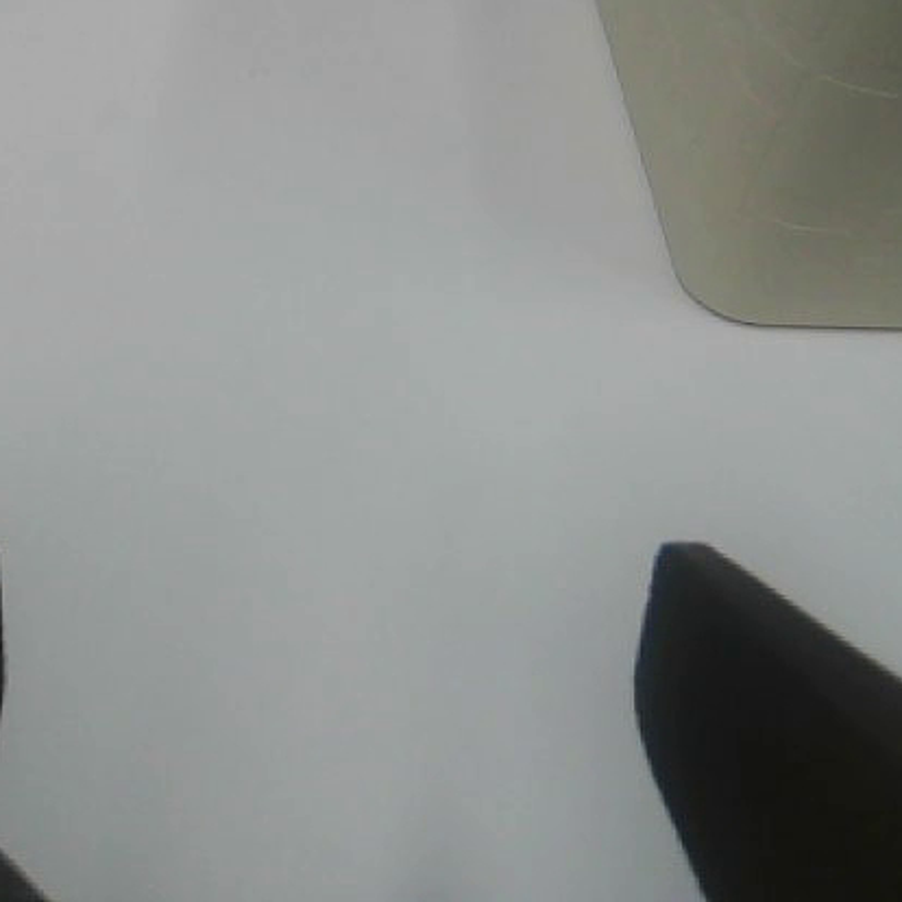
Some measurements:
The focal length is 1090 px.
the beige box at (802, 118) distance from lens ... 15.1 in
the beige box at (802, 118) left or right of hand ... Right
